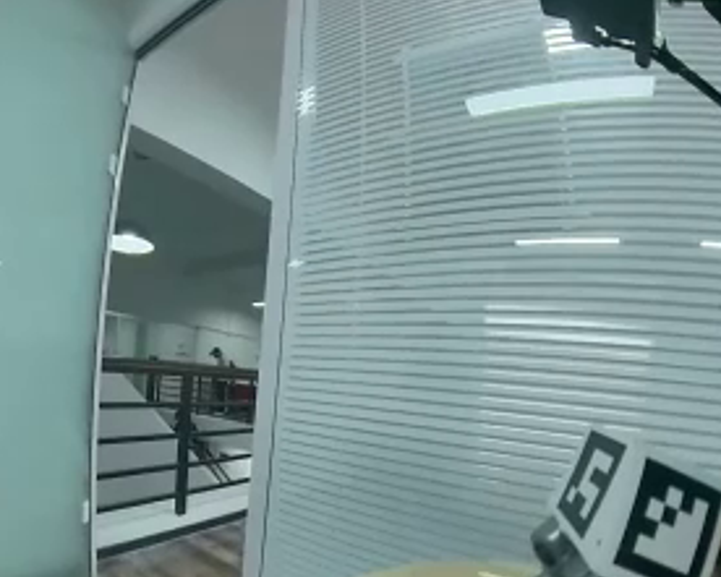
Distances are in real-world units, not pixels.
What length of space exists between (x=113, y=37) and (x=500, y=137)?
146.8 centimetres

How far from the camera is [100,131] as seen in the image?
49.54 inches

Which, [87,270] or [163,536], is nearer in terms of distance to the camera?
[87,270]

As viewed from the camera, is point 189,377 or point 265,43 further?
point 265,43

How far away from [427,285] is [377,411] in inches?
9.86

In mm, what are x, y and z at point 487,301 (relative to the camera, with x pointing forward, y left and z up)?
(712, -220, -18)

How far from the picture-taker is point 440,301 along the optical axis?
0.743m

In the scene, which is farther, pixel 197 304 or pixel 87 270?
pixel 197 304

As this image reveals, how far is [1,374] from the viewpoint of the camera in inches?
27.92

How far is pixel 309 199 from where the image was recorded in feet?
2.967

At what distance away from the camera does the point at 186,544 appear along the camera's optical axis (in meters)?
1.605

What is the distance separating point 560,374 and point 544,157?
14.89 inches

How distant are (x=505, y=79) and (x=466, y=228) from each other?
0.325m

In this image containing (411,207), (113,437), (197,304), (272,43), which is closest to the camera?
(411,207)

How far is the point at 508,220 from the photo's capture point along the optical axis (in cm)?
73.3

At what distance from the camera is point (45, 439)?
87.4 centimetres

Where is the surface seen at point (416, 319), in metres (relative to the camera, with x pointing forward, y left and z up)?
(0.751, -0.104, -0.056)

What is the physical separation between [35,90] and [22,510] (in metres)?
1.220

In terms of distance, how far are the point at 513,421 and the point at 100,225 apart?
1451 mm

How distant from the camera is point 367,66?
3.060ft

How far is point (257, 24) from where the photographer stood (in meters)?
2.088

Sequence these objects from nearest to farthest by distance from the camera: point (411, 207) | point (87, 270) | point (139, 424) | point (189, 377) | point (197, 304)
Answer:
point (411, 207)
point (87, 270)
point (139, 424)
point (189, 377)
point (197, 304)

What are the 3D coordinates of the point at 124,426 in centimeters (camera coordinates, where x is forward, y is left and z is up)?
(159.9, 113.9, -64.8)
